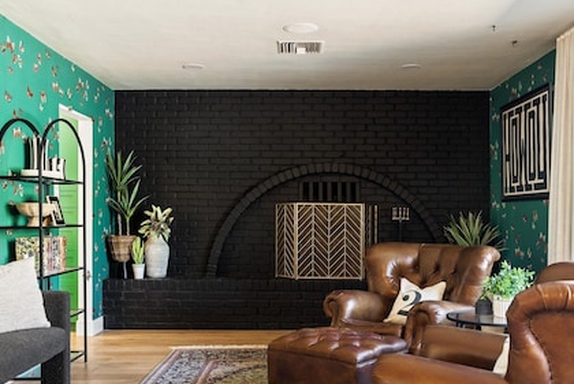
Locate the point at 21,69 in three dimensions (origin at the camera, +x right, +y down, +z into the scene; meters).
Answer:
(-1.98, -0.91, 5.08)

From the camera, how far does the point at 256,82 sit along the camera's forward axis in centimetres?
707

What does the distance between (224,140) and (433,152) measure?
2338mm

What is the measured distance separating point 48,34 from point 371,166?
364 cm

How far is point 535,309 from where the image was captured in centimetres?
222

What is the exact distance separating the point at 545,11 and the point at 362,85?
2.79 metres

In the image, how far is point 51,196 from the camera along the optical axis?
5.52m

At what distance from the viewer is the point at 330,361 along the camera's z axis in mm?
3832

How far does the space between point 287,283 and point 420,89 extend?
258 centimetres

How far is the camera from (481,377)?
2.37 metres

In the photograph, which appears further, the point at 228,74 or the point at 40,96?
the point at 228,74

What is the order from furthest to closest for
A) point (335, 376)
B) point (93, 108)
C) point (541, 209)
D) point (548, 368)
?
point (93, 108) → point (541, 209) → point (335, 376) → point (548, 368)

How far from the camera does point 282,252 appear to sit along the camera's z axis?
7249 mm

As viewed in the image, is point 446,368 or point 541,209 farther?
point 541,209

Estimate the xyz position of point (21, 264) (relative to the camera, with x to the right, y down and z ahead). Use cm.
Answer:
(-168, 46, 424)

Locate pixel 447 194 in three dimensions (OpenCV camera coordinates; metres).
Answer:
(1.80, 0.03, 7.42)

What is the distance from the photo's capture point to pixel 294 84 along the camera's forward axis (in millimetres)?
7162

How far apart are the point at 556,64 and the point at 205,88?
3.73 metres

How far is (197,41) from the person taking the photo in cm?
538

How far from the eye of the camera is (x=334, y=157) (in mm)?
7445

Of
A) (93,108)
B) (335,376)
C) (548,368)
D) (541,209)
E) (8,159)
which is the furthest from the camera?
(93,108)

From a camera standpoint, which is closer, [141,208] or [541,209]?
[541,209]

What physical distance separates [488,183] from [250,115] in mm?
2771
